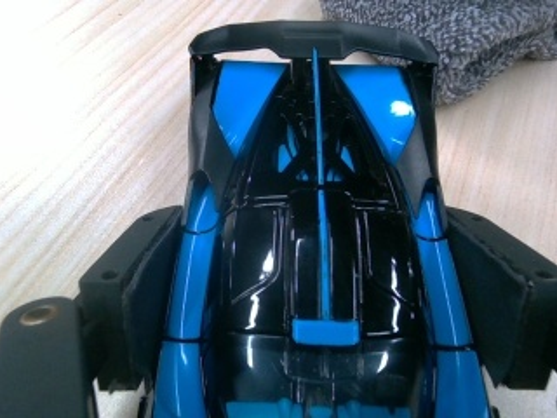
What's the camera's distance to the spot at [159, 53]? ~15.1 cm.
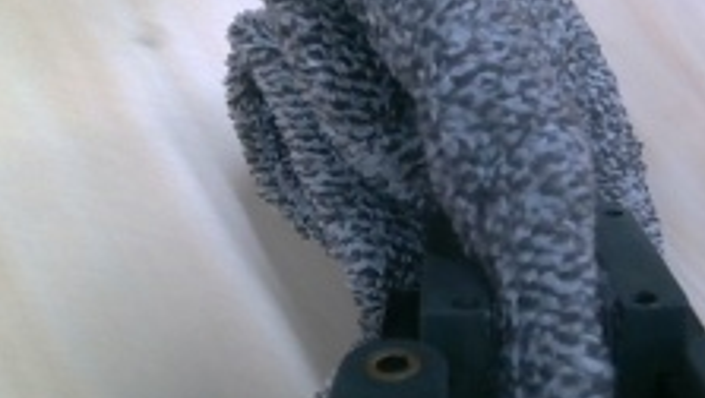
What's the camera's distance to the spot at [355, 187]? ~10.3 cm.
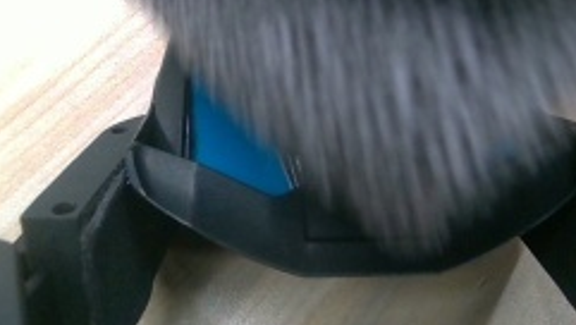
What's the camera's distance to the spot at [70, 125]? ~11.7 cm.
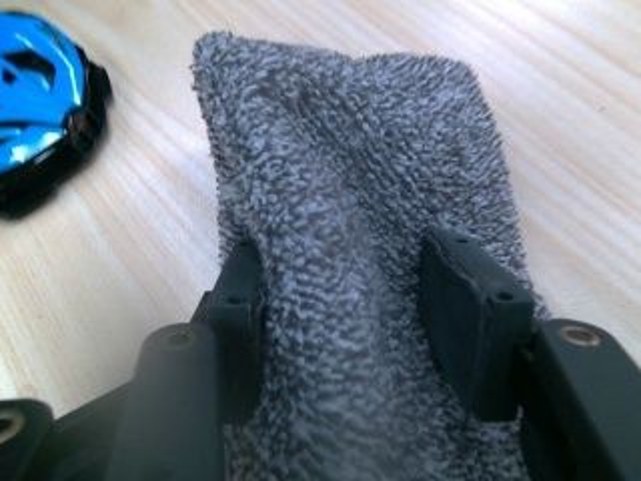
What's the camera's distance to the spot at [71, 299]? ~12.4 cm.
